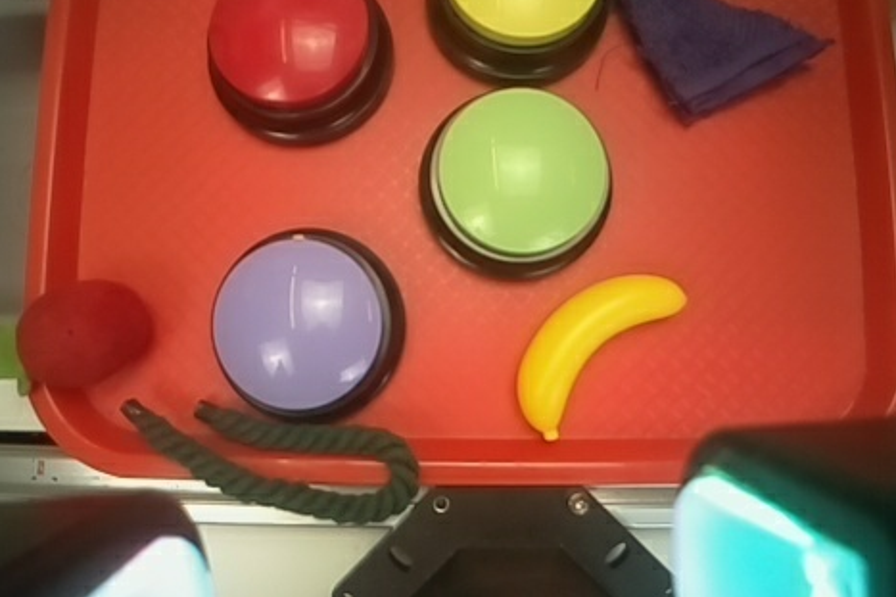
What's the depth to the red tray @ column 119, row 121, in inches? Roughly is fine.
The red tray @ column 119, row 121 sits about 12 in away.
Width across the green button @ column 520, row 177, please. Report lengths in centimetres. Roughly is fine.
Probably around 8 cm.
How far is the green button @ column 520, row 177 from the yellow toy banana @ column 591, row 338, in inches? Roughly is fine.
~3 in
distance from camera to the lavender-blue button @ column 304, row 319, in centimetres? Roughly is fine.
26 cm, roughly.
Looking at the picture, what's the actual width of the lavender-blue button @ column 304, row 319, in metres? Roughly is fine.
I'd put it at 0.07 m.
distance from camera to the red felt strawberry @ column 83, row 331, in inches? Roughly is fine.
About 10 in from the camera.
